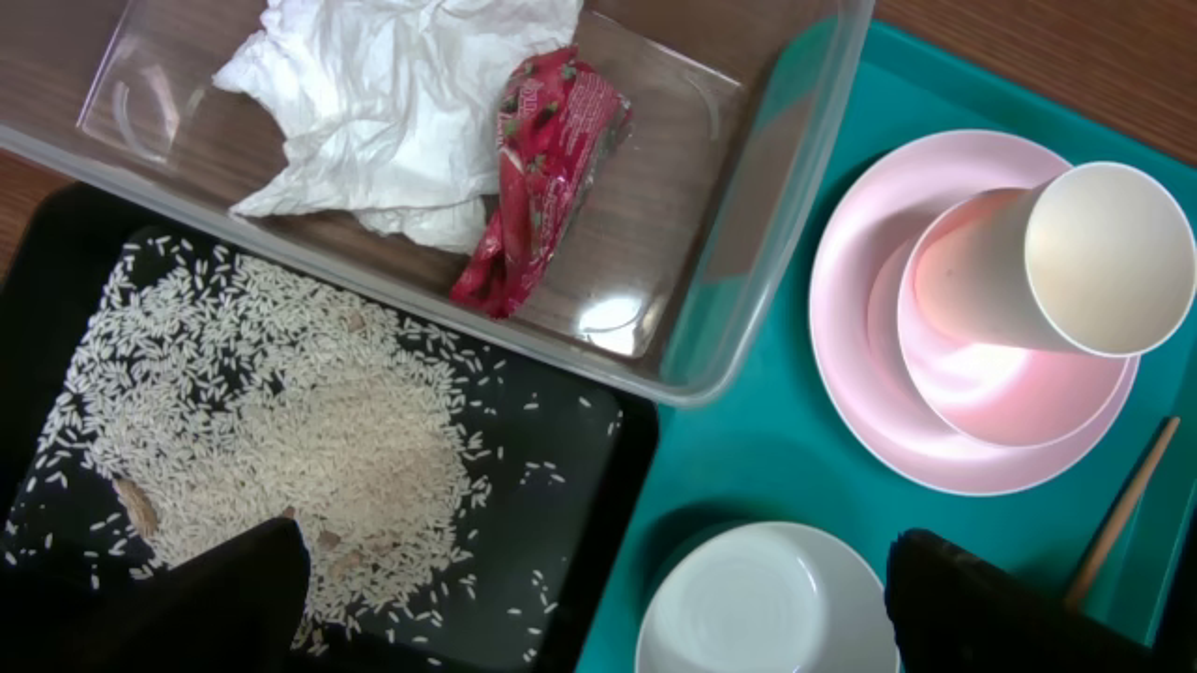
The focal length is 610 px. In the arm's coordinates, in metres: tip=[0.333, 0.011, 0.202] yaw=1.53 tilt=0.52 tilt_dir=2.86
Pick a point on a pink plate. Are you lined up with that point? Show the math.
Pink plate: at (954, 165)
Spot straight below the gripper: (540, 424)
Offset right in the image ≈ 0.219 m
Offset up in the image ≈ 0.138 m
Image right, in the arm's axes = (cos(yaw), sin(yaw)) = (cos(1.53), sin(1.53)) = (0.041, 0.999)
Image up, in the arm's axes = (-sin(yaw), cos(yaw)) = (-0.999, 0.041)
Move = offset right · image right + offset up · image up = 0.219 · (0.041, 0.999) + 0.138 · (-0.999, 0.041) = (-0.129, 0.224) m
Goal = tip + move = (0.333, 0.011) + (-0.129, 0.224) = (0.204, 0.235) m
Length of the move = √((-0.129)² + 0.224²) = 0.258 m
Lined up (within 0.02 m)? 0.258 ≥ 0.02, so no
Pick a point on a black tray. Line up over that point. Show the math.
Black tray: at (550, 529)
Spot straight below the gripper: (540, 424)
Offset right in the image ≈ 0.006 m
Offset up in the image ≈ -0.053 m
Image right, in the arm's axes = (cos(yaw), sin(yaw)) = (cos(1.53), sin(1.53)) = (0.041, 0.999)
Image up, in the arm's axes = (-sin(yaw), cos(yaw)) = (-0.999, 0.041)
Move = offset right · image right + offset up · image up = 0.006 · (0.041, 0.999) + (-0.053) · (-0.999, 0.041) = (0.053, 0.004) m
Goal = tip + move = (0.333, 0.011) + (0.053, 0.004) = (0.386, 0.015) m
Length of the move = √(0.053² + 0.004²) = 0.053 m
Already lined up (within 0.02 m)? 0.053 ≥ 0.02, so no
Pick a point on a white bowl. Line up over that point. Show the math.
White bowl: at (767, 606)
Spot straight below the gripper: (540, 424)
Offset right in the image ≈ 0.117 m
Offset up in the image ≈ -0.093 m
Image right, in the arm's axes = (cos(yaw), sin(yaw)) = (cos(1.53), sin(1.53)) = (0.041, 0.999)
Image up, in the arm's axes = (-sin(yaw), cos(yaw)) = (-0.999, 0.041)
Move = offset right · image right + offset up · image up = 0.117 · (0.041, 0.999) + (-0.093) · (-0.999, 0.041) = (0.098, 0.113) m
Goal = tip + move = (0.333, 0.011) + (0.098, 0.113) = (0.431, 0.124) m
Length of the move = √(0.098² + 0.113²) = 0.150 m
Already lined up (within 0.02 m)? 0.150 ≥ 0.02, so no
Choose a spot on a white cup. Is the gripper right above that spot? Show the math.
White cup: at (1061, 273)
Spot straight below the gripper: (540, 424)
Offset right in the image ≈ 0.223 m
Offset up in the image ≈ 0.071 m
Image right, in the arm's axes = (cos(yaw), sin(yaw)) = (cos(1.53), sin(1.53)) = (0.041, 0.999)
Image up, in the arm's axes = (-sin(yaw), cos(yaw)) = (-0.999, 0.041)
Move = offset right · image right + offset up · image up = 0.223 · (0.041, 0.999) + 0.071 · (-0.999, 0.041) = (-0.062, 0.226) m
Goal = tip + move = (0.333, 0.011) + (-0.062, 0.226) = (0.271, 0.237) m
Length of the move = √((-0.062)² + 0.226²) = 0.234 m
Lined up (within 0.02 m)? 0.234 ≥ 0.02, so no
